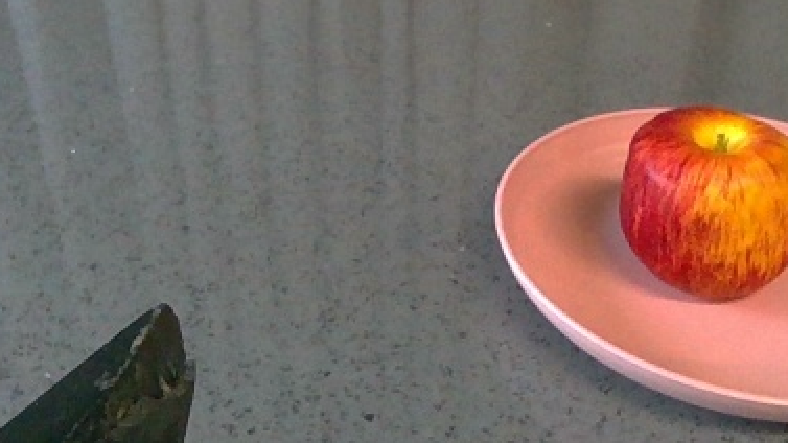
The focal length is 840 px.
**Would the gripper's fingertips need to travel more than 12 cm in a straight line to reach the apple at pixel [711, 180]? (Y/N)**
Y

**is the plate at pixel [786, 354] within 10 cm of the gripper fingertips, measured straight-line? (Y/N)**
N

